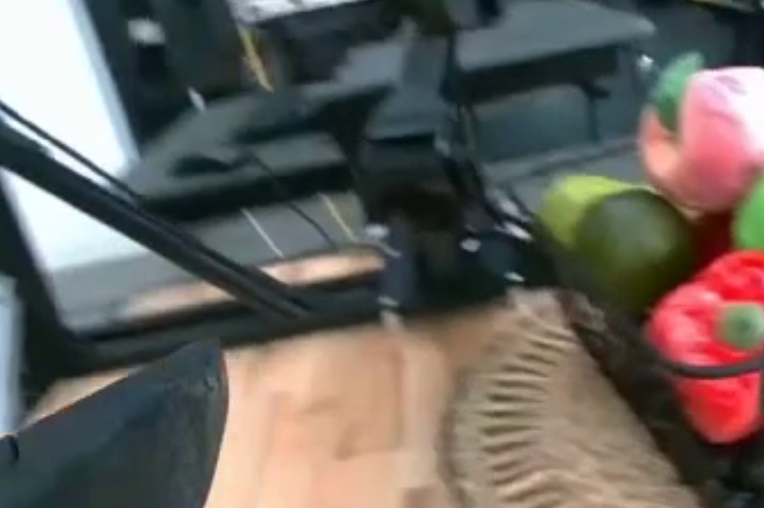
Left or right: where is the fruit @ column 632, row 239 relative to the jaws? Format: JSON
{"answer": "right"}
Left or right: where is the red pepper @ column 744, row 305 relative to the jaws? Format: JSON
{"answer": "right"}
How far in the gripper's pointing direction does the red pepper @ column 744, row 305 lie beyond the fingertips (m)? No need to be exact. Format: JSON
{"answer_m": 0.17}
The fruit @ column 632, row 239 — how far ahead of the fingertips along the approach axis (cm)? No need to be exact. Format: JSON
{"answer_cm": 25}
